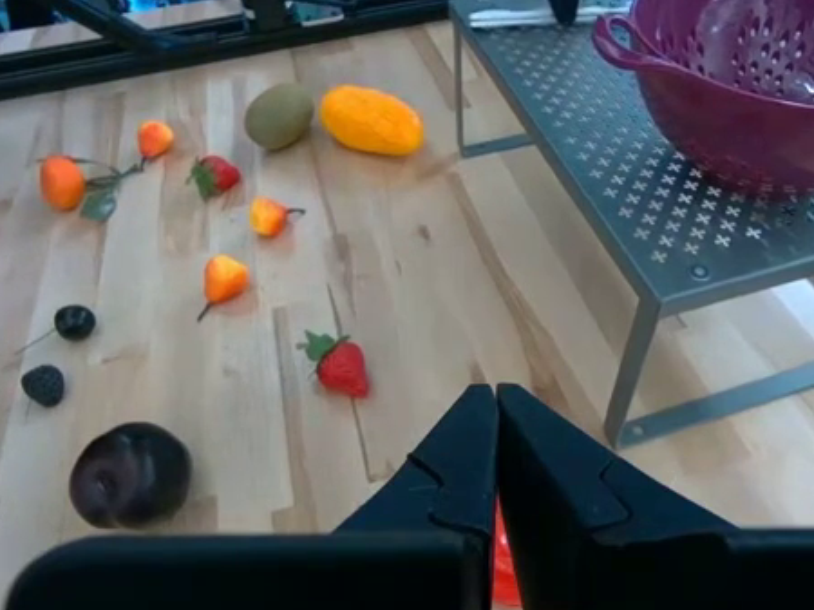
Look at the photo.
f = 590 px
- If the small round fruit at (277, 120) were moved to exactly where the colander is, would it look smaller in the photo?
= no
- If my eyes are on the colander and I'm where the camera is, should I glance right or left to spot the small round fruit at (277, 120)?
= left
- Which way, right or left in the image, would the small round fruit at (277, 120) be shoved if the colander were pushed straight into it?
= left
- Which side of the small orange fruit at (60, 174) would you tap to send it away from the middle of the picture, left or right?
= right
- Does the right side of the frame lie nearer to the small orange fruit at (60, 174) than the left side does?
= no
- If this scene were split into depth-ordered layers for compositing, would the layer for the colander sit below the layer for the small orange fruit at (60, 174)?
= no
